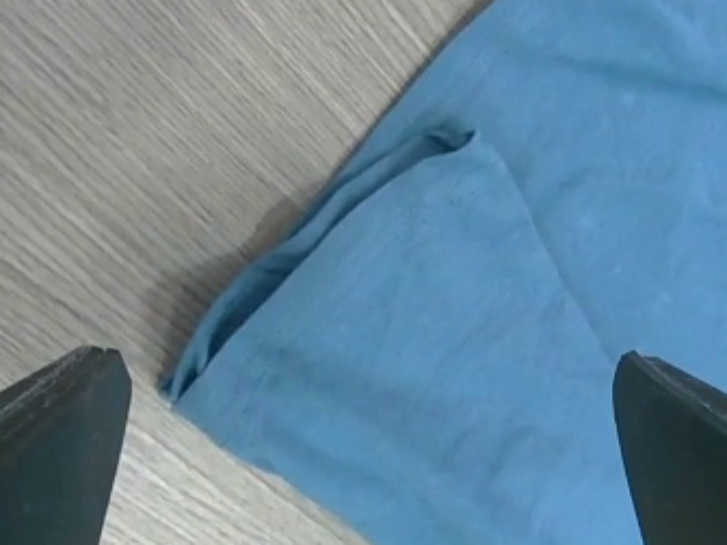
**What advance is still needed to bring the fingertips level with the blue cloth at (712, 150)? (in centimetres)**
16.9 centimeters

**The blue cloth left of the gripper? Write 1 for yes and 0 for no.**
0

